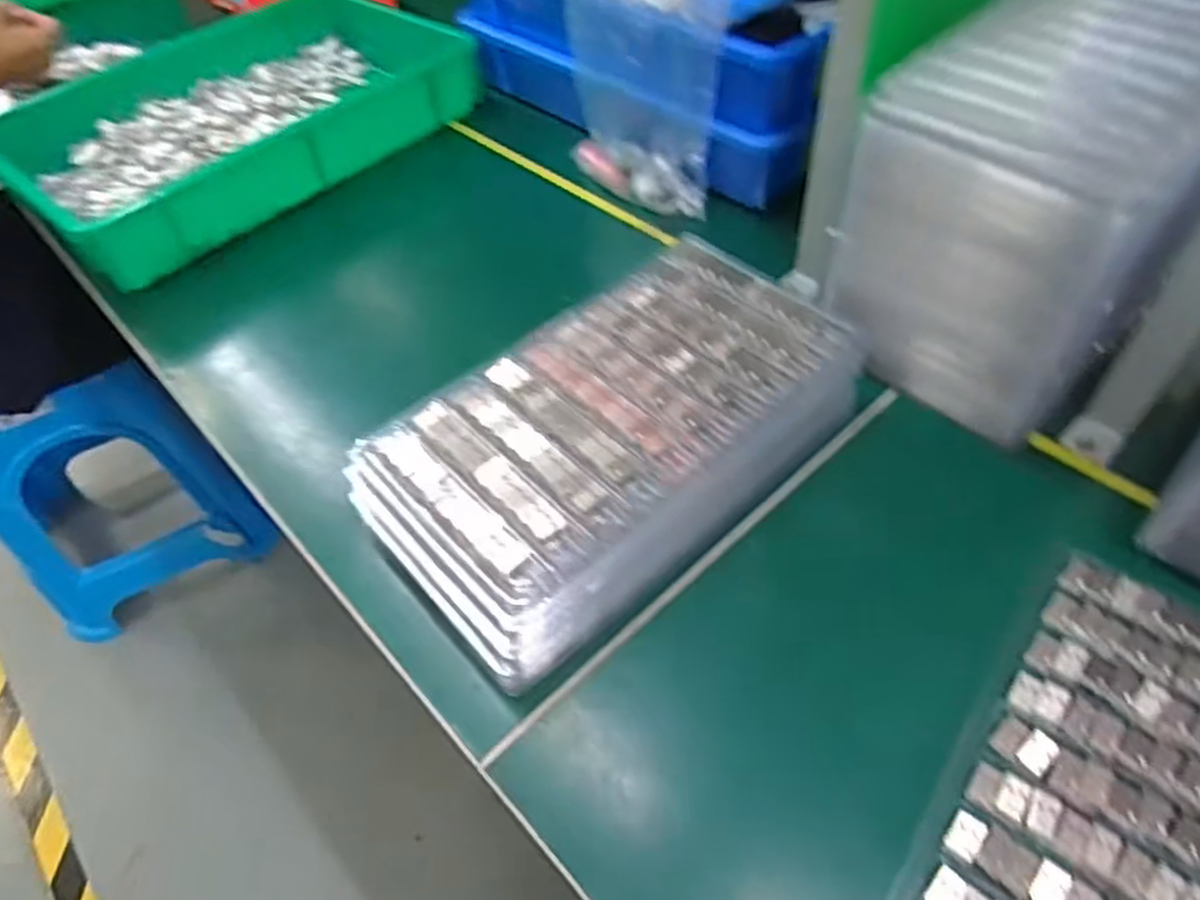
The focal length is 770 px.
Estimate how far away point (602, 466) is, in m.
0.46
